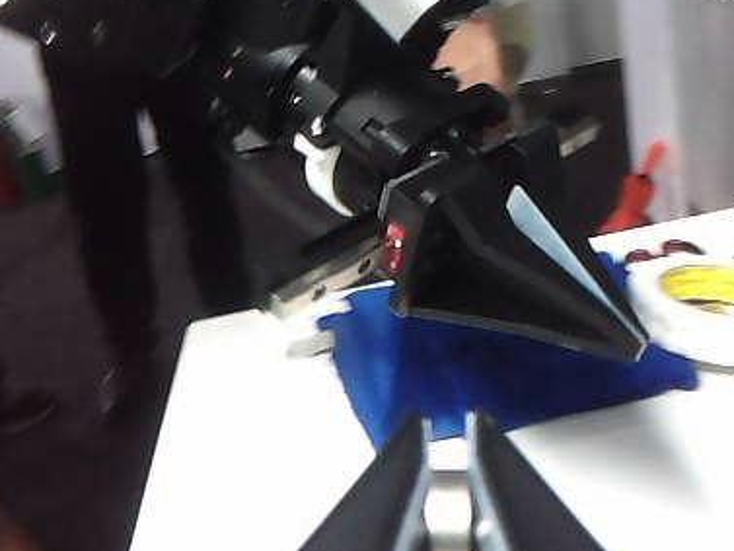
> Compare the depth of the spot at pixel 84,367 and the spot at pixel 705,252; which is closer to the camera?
The spot at pixel 705,252.
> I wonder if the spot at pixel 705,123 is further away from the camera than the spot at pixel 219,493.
Yes.
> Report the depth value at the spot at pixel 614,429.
52.7 cm.
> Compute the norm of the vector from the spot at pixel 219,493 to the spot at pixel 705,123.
131.6 cm.
